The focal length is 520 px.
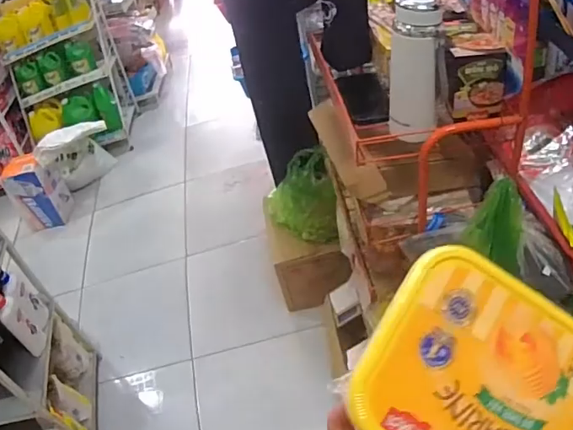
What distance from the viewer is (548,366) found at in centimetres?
25.9

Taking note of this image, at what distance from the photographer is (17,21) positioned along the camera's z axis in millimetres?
2537

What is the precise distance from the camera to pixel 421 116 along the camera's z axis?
2.682 feet

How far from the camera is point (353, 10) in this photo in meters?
1.018

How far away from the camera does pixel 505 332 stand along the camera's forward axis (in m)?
0.262

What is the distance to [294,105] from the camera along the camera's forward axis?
1.786 metres

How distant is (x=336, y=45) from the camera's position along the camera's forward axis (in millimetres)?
1028

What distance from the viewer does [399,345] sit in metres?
0.259

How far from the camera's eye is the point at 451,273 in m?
0.269
